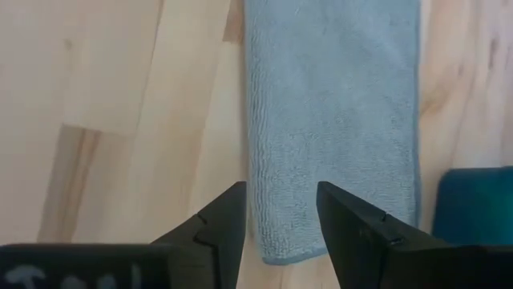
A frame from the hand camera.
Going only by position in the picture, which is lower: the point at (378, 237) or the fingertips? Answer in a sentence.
In the picture, the point at (378, 237) appears lower than the fingertips.
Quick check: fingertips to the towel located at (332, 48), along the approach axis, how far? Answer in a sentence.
Moving straight along its axis, the tool tip reaches the level of the towel located at (332, 48) after 127 millimetres.
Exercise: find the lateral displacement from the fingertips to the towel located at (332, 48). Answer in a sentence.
The lateral move that lines the hand up with the towel located at (332, 48) is 49 millimetres to the right.
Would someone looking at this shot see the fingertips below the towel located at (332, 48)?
Yes.
